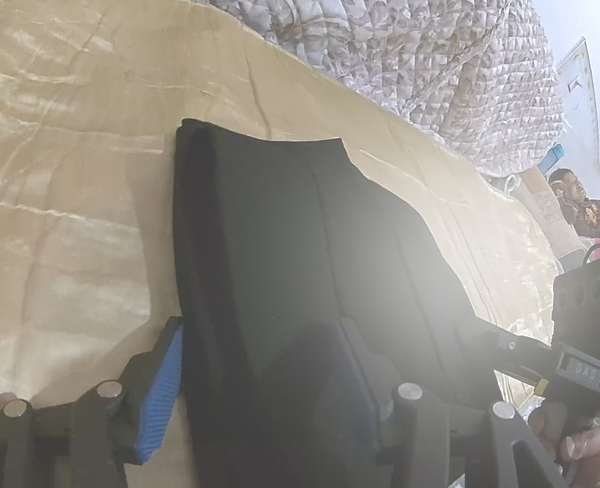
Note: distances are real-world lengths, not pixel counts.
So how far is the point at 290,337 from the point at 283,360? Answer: 0.4 inches
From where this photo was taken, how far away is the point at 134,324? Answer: 4.1 inches
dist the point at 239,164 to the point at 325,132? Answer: 6.7 inches
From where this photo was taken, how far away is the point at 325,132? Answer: 11.5 inches
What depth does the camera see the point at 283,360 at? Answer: 4.3 inches
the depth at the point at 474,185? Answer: 22.6 inches
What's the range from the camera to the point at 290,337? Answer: 4.6 inches
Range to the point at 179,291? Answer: 4.7 inches
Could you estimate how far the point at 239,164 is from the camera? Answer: 5.7 inches
